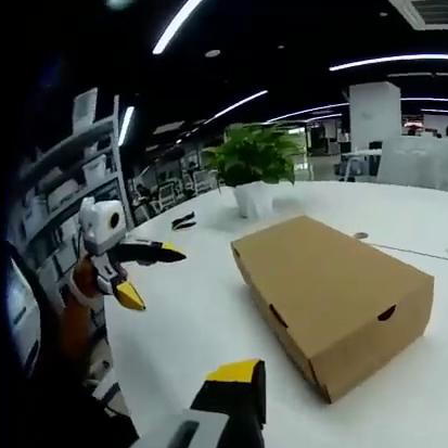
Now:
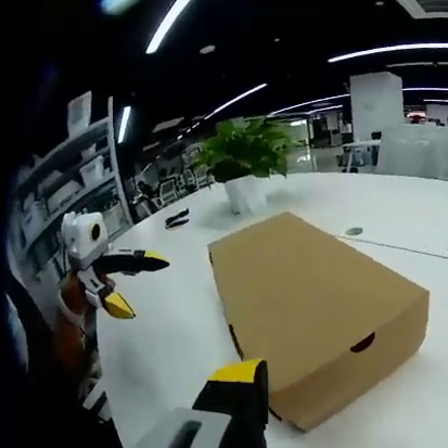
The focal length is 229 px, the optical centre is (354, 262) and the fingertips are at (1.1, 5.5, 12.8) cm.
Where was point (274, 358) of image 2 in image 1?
[310, 328]
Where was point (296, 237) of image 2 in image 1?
[315, 235]
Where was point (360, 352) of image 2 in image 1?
[384, 321]
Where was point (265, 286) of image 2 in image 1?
[294, 274]
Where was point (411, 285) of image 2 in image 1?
[417, 272]
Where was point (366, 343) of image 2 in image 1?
[388, 313]
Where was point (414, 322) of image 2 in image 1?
[421, 304]
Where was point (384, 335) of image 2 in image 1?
[399, 311]
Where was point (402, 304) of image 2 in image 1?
[413, 286]
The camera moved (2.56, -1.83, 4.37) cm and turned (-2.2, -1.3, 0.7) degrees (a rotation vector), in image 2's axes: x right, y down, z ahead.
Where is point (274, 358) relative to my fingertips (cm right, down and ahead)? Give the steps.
In image 1: (310, 328)
Lens distortion: too large to triangulate
Estimated depth: about 14.1 cm
Right of the camera: about -5.5 cm
Down from the camera: about 6.6 cm
Offset = (right, down, depth) - fingertips = (-5.5, 6.6, 14.1) - (1.1, 5.5, 12.8) = (-6.6, 1.1, 1.3) cm
If I closed now, would that point be between the fingertips? no
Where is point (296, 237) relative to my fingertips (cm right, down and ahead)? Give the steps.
In image 1: (315, 235)
Lens distortion: small
Corrected for the turn = (315, 235) rotated by (2.2, 1.3, -0.7) degrees = (320, 227)
Disparity in x = 320 - 296 = 24 px
Pixels from centre = 320 - 354 = -34 px
Depth = (focal length * move right - pixels from centre * move ahead) / disparity = (229 * 2.56 - (-34) * 4.37) / 24 = (586.24 - (-148.58)) / 24 = 734.82 / 24 = 30.6 cm
Right of the camera: about -8.0 cm
Down from the camera: about -3.5 cm
Offset = (right, down, depth) - fingertips = (-8.0, -3.5, 30.6) - (1.1, 5.5, 12.8) = (-9.1, -9.0, 17.8) cm
If I closed now, would that point be between the fingertips? no
